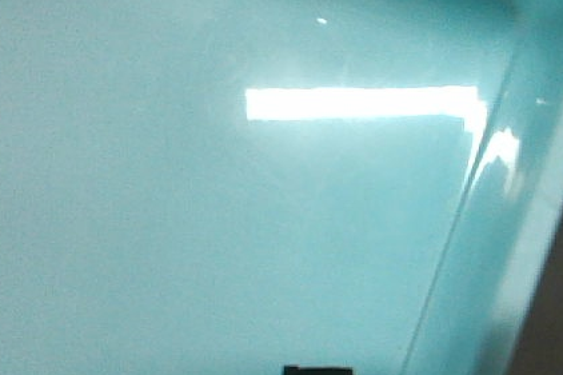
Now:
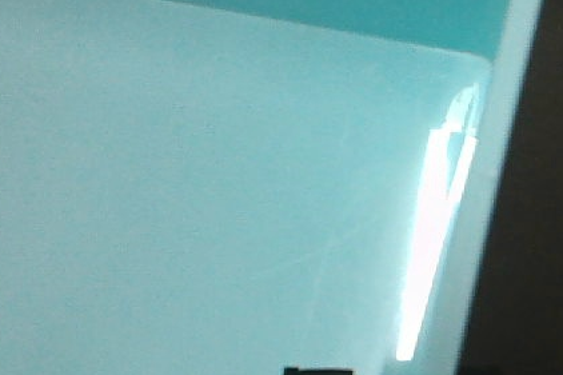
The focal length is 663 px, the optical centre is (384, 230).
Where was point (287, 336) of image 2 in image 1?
[274, 157]
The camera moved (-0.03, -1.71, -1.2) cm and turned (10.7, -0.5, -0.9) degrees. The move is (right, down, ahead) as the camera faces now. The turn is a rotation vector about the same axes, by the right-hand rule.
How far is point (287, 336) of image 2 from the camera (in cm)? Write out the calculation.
Same point in image 1: (274, 157)
Lens distortion: small
Corrected for the turn = (274, 157) rotated by (-10.7, 0.5, 0.9) degrees = (280, 280)
Shift in y = 280 - 336 = -56 px
Pixels from centre = 280 - 230 = 50 px
Depth = (focal length · move down - pixels from centre · move ahead) / shift = (663 · (-1.71) - 50 · (-1.2)) / (-56) = (-1133.73 - (-60)) / (-56) = -1073.73 / (-56) = 19.2 cm
